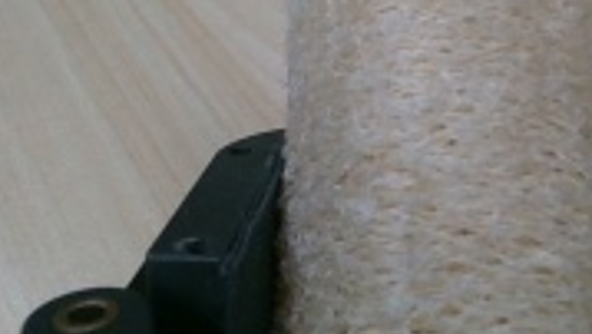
what is distance of the spot at pixel <322, 193> to the camera
Answer: Approximately 6.8cm
Please determine how far apart the spot at pixel <302, 269> and the spot at pixel <322, 193> are.
Answer: Approximately 0.8cm
Would you say the spot at pixel <438, 183> lies more than 4cm from where the camera is?
Answer: Yes
